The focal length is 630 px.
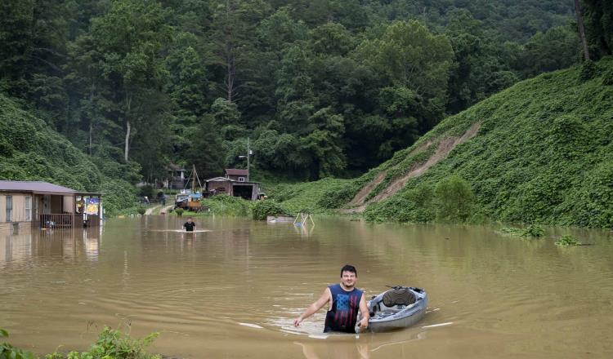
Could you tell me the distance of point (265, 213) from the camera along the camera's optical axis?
161ft

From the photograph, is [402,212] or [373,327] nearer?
[373,327]

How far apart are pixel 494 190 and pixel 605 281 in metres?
29.1

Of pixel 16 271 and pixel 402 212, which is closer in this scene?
pixel 16 271

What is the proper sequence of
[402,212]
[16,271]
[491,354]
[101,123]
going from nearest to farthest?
1. [491,354]
2. [16,271]
3. [402,212]
4. [101,123]

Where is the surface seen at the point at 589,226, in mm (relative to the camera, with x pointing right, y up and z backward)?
(15158, -2515, -33875)

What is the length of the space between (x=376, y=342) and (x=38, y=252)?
54.9 feet

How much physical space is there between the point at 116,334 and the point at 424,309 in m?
5.84

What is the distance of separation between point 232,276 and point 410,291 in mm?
6495

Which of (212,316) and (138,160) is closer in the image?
(212,316)

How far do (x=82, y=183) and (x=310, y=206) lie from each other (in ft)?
74.0

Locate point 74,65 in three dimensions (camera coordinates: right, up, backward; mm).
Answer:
(-25284, 12442, -69062)

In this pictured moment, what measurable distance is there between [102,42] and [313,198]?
28966 millimetres

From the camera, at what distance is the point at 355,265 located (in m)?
20.0

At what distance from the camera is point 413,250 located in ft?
79.7

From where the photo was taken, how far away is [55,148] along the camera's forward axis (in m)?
55.9

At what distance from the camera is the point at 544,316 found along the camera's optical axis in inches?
463

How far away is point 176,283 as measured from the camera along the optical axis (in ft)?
52.3

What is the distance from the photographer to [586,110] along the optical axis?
4656 centimetres

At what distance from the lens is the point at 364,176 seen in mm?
64750

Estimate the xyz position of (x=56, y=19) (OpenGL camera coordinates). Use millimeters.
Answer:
(-27173, 17389, -68875)

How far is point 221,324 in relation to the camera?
37.3ft

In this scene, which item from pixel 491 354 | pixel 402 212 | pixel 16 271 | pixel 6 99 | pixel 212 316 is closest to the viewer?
pixel 491 354
